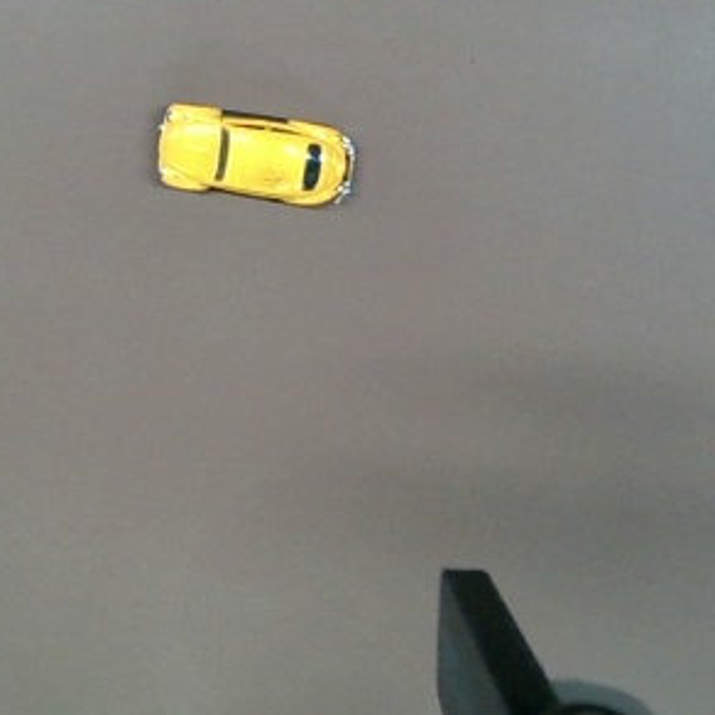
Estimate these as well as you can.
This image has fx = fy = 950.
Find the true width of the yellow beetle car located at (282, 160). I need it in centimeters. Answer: 4.3 centimeters
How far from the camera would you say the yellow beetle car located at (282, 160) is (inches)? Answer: 20.2 inches
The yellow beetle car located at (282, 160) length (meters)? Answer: 0.109 meters
